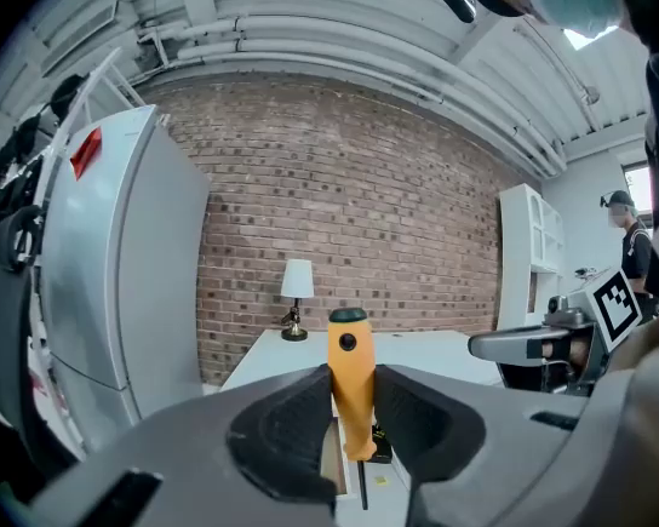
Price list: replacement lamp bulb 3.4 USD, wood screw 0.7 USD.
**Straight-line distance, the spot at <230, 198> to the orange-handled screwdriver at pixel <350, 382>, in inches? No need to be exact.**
45 inches

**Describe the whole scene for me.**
A gripper holds a screwdriver with an orange handle in a room with a brick wall and white pipes along the ceiling. A tall fridge stands on the left, and a lamp sits on a white table near the wall. On the right there is a white shelf unit and a person wearing a cap.

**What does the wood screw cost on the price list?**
The wood screw costs 0.7 USD.

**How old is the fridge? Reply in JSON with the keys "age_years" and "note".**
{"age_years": null, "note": "The fridge's age can't be told from the photo."}

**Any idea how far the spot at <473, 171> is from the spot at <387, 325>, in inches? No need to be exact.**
61 inches

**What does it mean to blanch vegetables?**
Boil them briefly, then cool them in ice water.

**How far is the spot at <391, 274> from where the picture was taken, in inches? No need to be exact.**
43 inches

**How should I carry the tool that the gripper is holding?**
Hold it firmly by its handle and keep the tip pointed down and away from people.

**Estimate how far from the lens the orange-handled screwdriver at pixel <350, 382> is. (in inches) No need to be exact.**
4 inches

